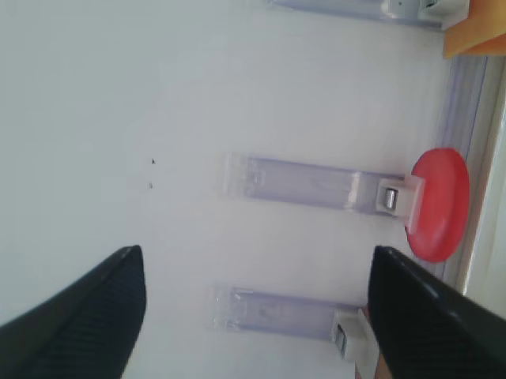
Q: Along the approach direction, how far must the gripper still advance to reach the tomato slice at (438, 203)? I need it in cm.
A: 13.0 centimetres
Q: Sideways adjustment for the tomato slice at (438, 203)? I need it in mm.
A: 122 millimetres right
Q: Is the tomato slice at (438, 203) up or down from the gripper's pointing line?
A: down
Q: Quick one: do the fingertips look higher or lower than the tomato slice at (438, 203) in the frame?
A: lower
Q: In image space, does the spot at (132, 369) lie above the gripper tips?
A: no
